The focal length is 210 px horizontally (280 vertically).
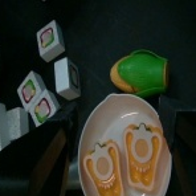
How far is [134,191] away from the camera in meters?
0.241

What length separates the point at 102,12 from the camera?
32.9 centimetres

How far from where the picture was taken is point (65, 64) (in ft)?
0.980

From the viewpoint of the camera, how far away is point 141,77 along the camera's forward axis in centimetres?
25.6

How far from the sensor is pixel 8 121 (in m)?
0.338

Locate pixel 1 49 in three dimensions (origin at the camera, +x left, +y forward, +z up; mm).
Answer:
(183, 402, 69)

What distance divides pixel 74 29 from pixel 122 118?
0.481 feet

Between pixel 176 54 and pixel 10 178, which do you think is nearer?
pixel 10 178

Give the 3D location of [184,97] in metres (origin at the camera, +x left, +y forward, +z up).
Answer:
(-0.109, 0.256, 0.001)

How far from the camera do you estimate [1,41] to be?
407 millimetres

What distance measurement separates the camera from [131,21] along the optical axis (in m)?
0.306

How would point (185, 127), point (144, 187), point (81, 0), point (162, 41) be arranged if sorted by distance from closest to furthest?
point (185, 127) → point (144, 187) → point (162, 41) → point (81, 0)

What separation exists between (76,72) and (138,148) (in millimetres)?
133

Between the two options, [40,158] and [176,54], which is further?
[176,54]

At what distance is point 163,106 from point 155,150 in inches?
4.27

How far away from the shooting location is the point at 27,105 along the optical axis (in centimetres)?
33.2

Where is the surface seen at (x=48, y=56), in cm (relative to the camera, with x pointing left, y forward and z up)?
(8.1, 34.4, 5.2)

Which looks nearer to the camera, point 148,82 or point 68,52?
point 148,82

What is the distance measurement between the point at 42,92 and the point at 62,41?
0.233 feet

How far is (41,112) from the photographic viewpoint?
31.6cm

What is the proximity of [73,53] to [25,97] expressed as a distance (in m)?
0.091

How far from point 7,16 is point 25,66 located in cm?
11.0

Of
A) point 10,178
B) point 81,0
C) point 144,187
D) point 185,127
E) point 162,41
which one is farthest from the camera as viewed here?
point 81,0
